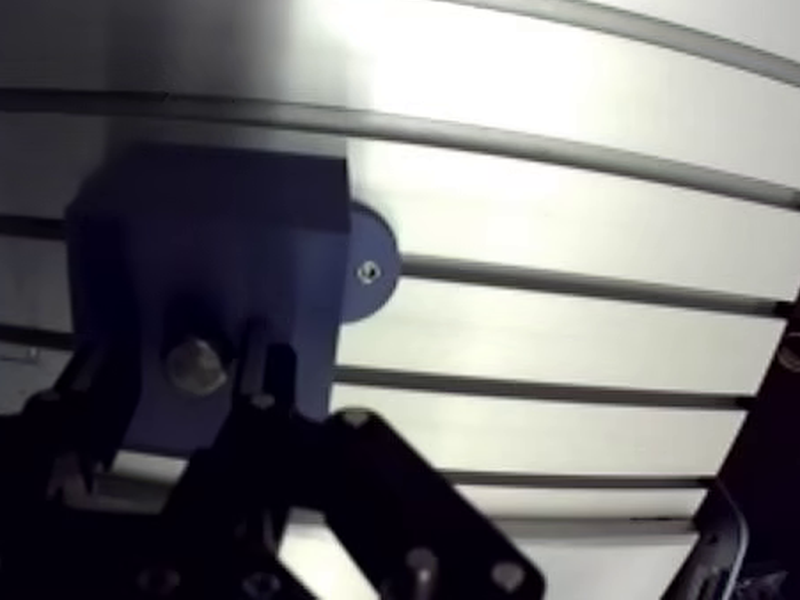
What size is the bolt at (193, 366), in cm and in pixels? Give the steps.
Real size ≈ 1.6 cm
Edge pixels: (177, 344), (212, 391)
Size in pixels = sqrt((212 - 177)^2 + (391 - 344)^2) = 59 px
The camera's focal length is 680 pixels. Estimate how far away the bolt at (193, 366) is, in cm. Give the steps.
Distance = focal length * real size / size in pixels = 680 * 1.6 / 59 = 18.4 cm
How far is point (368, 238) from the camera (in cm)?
23.1
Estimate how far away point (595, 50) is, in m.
0.207
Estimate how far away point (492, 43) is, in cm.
20.9
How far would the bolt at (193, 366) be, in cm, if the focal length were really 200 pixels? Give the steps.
Distance = focal length * real size / size in pixels = 200 * 1.6 / 59 = 5.4 cm
